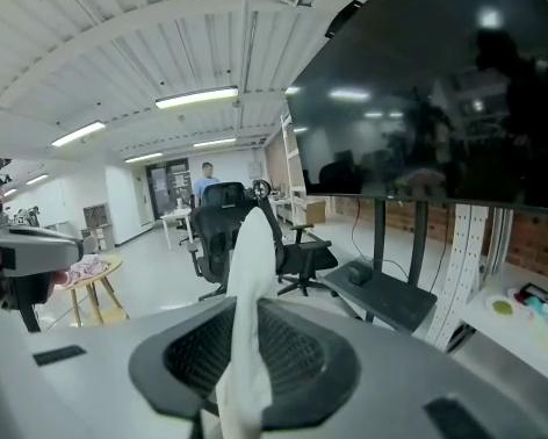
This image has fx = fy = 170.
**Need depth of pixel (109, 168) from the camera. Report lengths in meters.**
Approx. 3.1 metres

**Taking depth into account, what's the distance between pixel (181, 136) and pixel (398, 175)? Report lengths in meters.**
Approx. 4.7 metres

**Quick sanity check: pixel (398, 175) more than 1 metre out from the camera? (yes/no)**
No

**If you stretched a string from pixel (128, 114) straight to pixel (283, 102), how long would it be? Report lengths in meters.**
Approx. 2.9 metres

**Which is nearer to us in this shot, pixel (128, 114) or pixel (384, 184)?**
Pixel (384, 184)

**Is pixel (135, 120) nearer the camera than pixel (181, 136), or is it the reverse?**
Pixel (135, 120)

